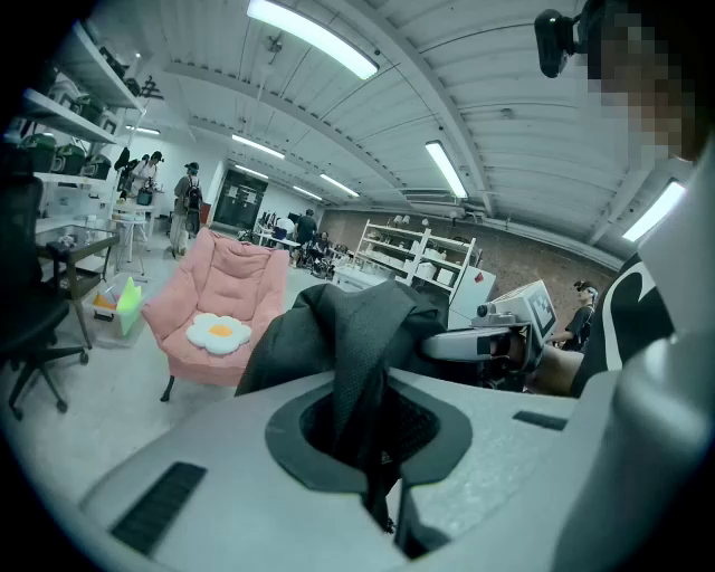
Quick one: depth of the spot at pixel (446,245) (cm)? -> 318
I want to know how far the spot at pixel (373,134) is from the camera. Answer in cm. -> 222
Depth comparison between the spot at pixel (491,187) and the spot at pixel (441,234): which is farther? -> spot at pixel (441,234)
